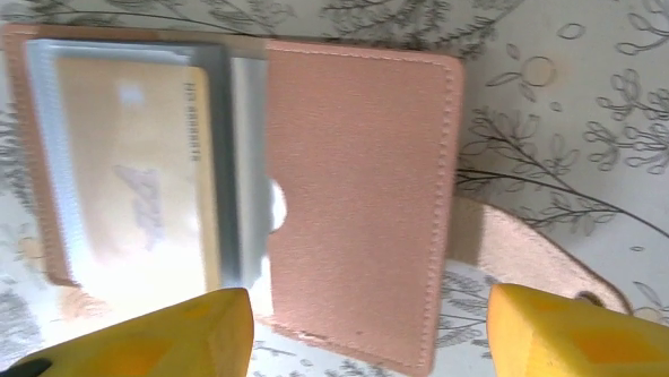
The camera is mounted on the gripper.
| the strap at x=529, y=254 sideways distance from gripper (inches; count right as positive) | 1.9 |
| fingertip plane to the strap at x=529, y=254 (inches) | 1.4 |
